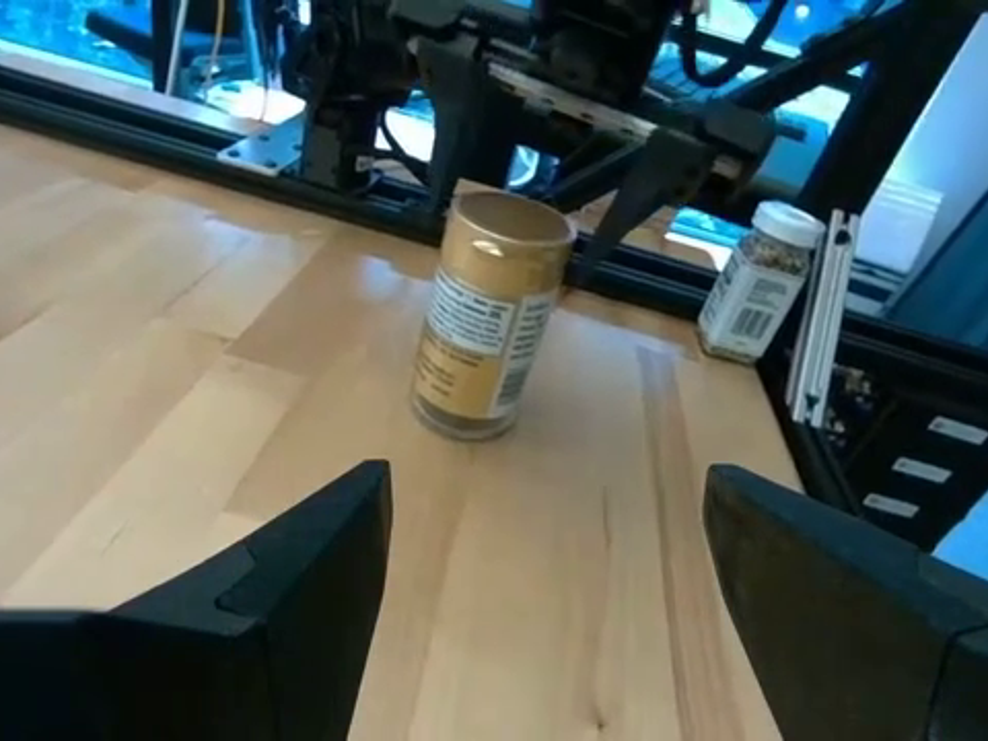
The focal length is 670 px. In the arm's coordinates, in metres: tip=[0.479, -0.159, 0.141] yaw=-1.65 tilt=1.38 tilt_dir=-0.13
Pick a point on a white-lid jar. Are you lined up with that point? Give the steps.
White-lid jar: pixel (758, 278)
Spot straight below the gripper: below the picture
Gap right in the picture ≈ 0.202 m
Gap up in the picture ≈ 0.333 m
Picture right, in the arm's axes = (cos(yaw), sin(yaw)) = (cos(-1.65), sin(-1.65)) = (-0.079, -0.997)
Picture up, in the arm's axes = (-sin(yaw), cos(yaw)) = (0.997, -0.079)
Move = gap right × picture right + gap up × picture up = 0.202 × (-0.079, -0.997) + 0.333 × (0.997, -0.079) = (0.316, -0.228) m
New position = tip + move = (0.479, -0.159) + (0.316, -0.228) = (0.795, -0.387) m
Distance to move = √(0.316² + (-0.228)²) = 0.390 m
Lined up (within 0.02 m)? 0.390 ≥ 0.02, so no
